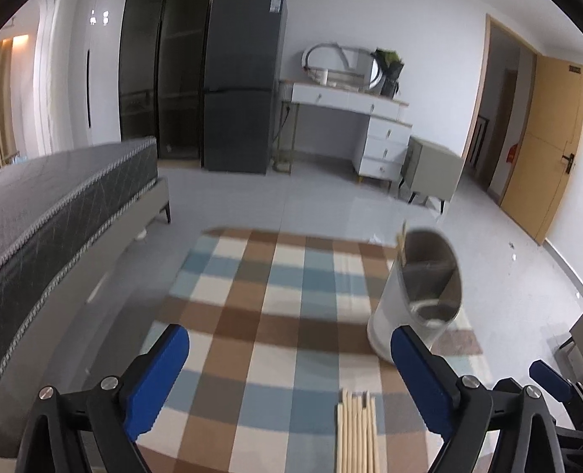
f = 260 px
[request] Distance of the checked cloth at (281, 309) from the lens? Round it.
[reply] approx. 41 cm
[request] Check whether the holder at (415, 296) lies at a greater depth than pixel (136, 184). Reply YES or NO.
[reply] NO
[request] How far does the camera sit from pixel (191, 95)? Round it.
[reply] approx. 161 cm
